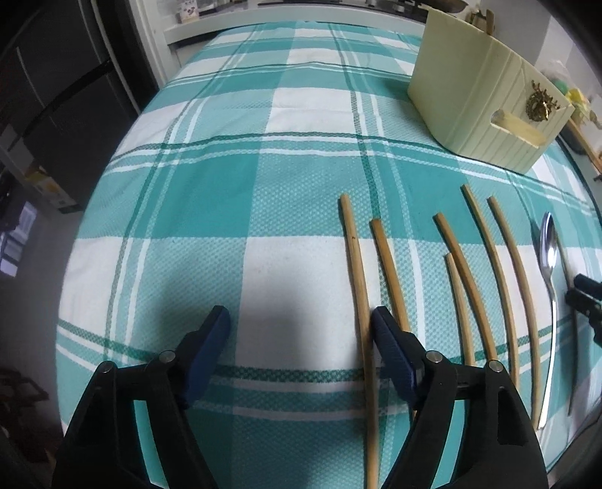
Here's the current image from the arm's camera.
- distance from camera to pixel column 300, row 229: 138 millimeters
- range pixel column 320, row 260 to pixel column 263, row 435: 103 millimeters
- pixel column 263, row 435 or the teal checked tablecloth at column 233, row 196 in front: Pixel column 263, row 435
